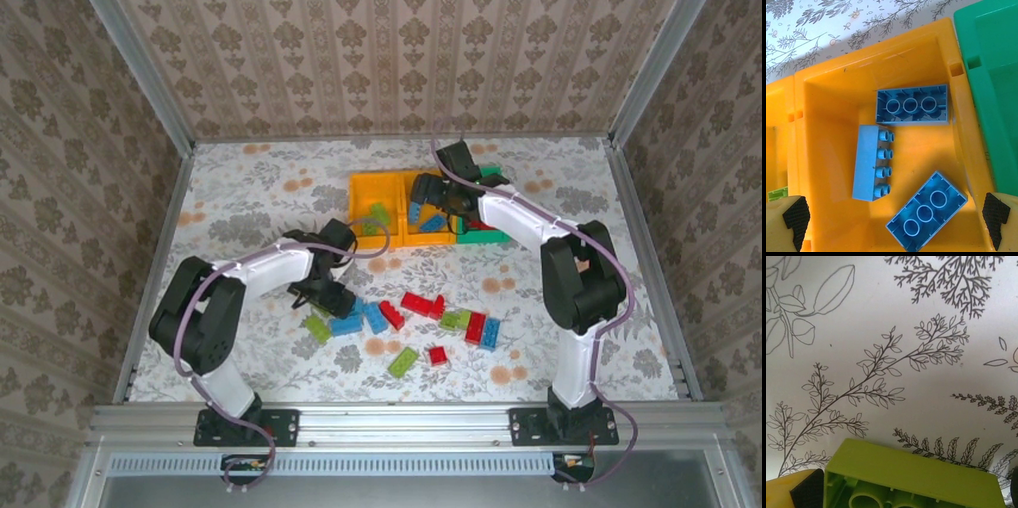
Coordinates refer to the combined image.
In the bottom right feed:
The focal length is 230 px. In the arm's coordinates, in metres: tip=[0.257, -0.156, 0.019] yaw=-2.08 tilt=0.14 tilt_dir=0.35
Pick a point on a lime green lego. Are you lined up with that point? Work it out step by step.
Lime green lego: at (912, 480)
Where the gripper would land: (918, 478)
Gap right in the image ≈ -0.001 m
Gap up in the image ≈ 0.008 m
Image right, in the arm's axes = (cos(yaw), sin(yaw)) = (cos(-2.08), sin(-2.08)) = (-0.487, -0.873)
Image up, in the arm's axes = (-sin(yaw), cos(yaw)) = (0.873, -0.487)
Move = gap right × image right + gap up × image up = -0.001 × (-0.487, -0.873) + 0.008 × (0.873, -0.487) = (0.007, -0.003) m
Goal = tip + move = (0.257, -0.156) + (0.007, -0.003) = (0.264, -0.159) m
Distance to move = √(0.007² + (-0.003)²) = 0.008 m
Lined up (within 0.02 m)? 0.008 < 0.02, so yes
